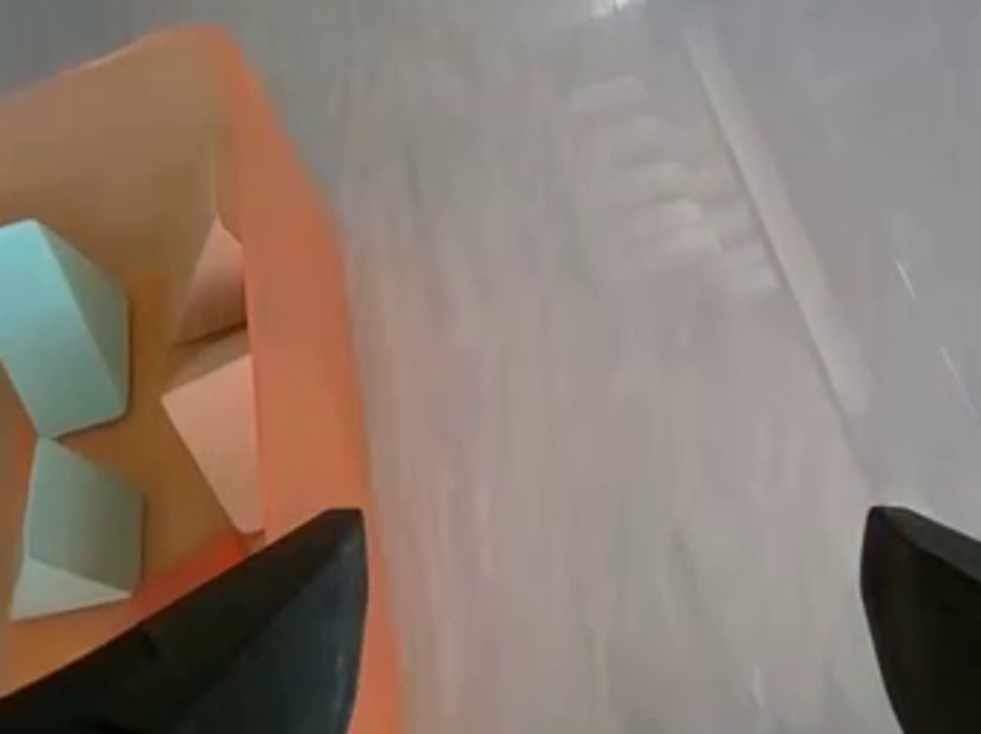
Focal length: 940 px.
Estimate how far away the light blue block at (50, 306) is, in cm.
24.9
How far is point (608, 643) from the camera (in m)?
0.208
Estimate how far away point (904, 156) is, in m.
0.233
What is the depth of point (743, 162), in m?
0.246
